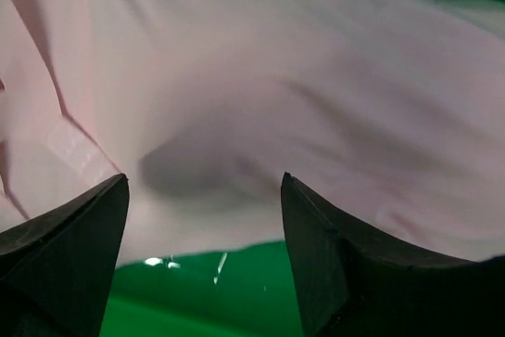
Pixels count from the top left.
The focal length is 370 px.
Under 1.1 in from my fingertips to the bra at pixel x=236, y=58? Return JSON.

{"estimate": false}

